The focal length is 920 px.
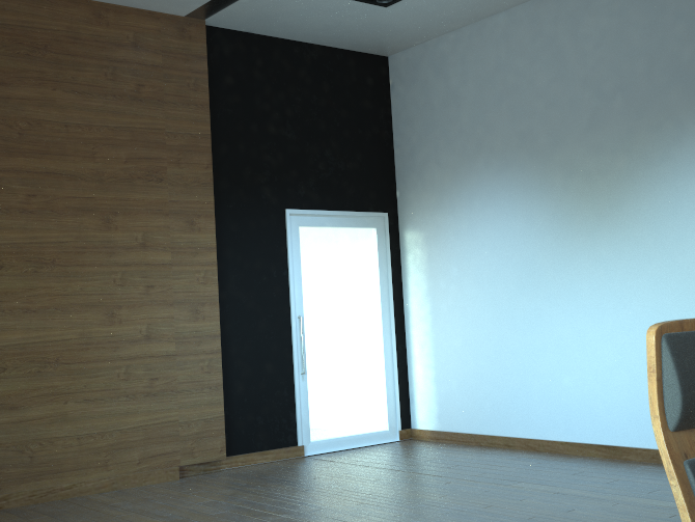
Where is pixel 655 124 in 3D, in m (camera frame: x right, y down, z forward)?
(2.24, -1.00, 6.81)

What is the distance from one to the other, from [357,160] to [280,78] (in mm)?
1086

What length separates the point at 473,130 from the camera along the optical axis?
26.8 ft

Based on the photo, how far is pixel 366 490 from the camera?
626cm

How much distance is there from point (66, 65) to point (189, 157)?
119 centimetres

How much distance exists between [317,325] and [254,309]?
706 mm

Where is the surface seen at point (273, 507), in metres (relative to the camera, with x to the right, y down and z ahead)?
(-0.47, 1.56, 5.81)

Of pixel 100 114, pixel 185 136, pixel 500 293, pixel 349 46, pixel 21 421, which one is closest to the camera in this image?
pixel 21 421

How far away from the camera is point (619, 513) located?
17.1ft

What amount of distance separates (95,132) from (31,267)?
1154mm

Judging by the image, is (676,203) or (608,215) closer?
(676,203)

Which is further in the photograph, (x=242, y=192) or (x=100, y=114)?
(x=242, y=192)

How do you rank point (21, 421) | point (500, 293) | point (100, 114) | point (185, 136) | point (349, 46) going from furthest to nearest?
point (349, 46) > point (500, 293) > point (185, 136) > point (100, 114) > point (21, 421)

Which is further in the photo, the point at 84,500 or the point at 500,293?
the point at 500,293

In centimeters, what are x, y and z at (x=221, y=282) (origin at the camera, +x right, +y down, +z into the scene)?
(-105, 18, 760)

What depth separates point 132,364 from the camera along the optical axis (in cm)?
692

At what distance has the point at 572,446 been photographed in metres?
7.35

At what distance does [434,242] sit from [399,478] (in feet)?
8.61

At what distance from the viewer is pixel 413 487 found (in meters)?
6.30

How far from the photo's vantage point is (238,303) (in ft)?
25.2

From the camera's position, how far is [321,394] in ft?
26.9

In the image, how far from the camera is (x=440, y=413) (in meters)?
8.51

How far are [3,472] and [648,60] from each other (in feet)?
17.9
